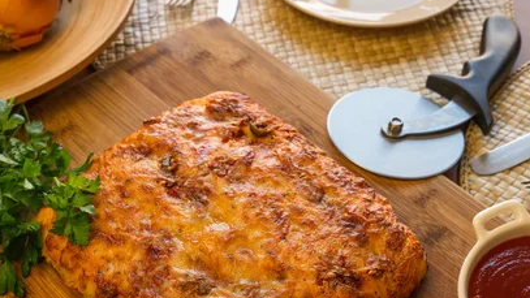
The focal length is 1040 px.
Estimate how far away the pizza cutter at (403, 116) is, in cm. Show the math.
Edge pixels: (331, 142), (520, 38)
True size parallel to the image plane ≈ 15.2 cm
Size in the image = sqrt((520 - 331)^2 + (142 - 38)^2) = 216 px
Distance = focal length * true size / size in the image = 1040 * 15.2 / 216 = 73.2 cm
